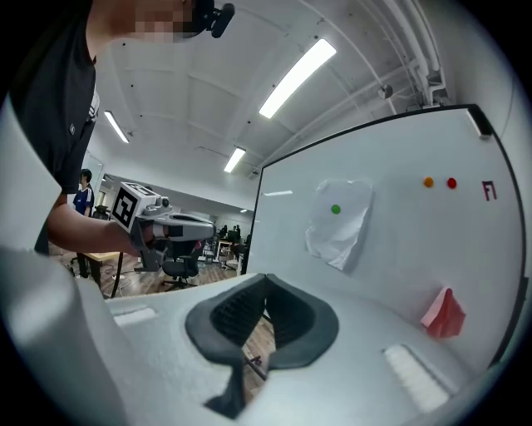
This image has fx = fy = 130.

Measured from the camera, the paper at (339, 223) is 0.41 m away.
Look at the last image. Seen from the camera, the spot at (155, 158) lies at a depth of 3.29 m.
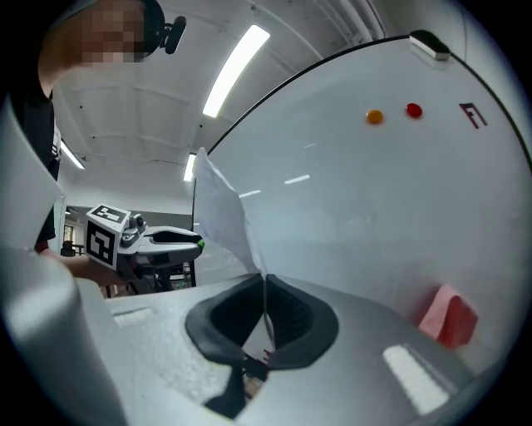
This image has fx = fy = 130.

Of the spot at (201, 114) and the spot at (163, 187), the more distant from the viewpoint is the spot at (163, 187).
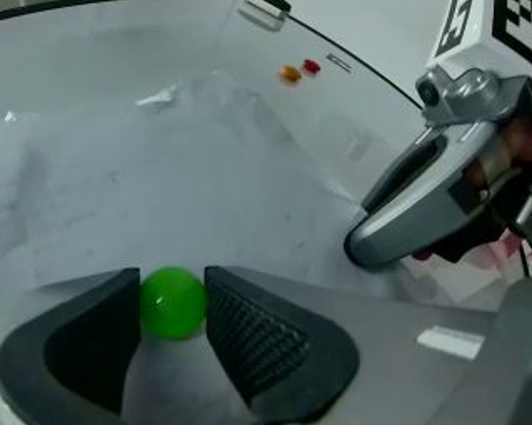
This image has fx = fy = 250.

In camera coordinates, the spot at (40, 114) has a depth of 0.12 m.
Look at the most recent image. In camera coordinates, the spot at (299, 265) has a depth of 0.17 m.
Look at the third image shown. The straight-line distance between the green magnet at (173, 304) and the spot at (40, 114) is 0.16 m.
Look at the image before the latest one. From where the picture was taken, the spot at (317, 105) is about 0.24 m away.
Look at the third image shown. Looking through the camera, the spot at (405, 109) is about 0.53 m away.
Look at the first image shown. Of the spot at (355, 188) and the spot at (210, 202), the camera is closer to the spot at (355, 188).
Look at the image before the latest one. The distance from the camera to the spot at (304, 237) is 0.23 m.
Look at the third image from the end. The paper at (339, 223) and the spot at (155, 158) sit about 5.34 m from each other.
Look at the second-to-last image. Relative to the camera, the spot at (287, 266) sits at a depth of 0.24 m.
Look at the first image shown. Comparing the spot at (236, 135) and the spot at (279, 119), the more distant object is the spot at (236, 135).
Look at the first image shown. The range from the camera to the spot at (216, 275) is 2.92 m.
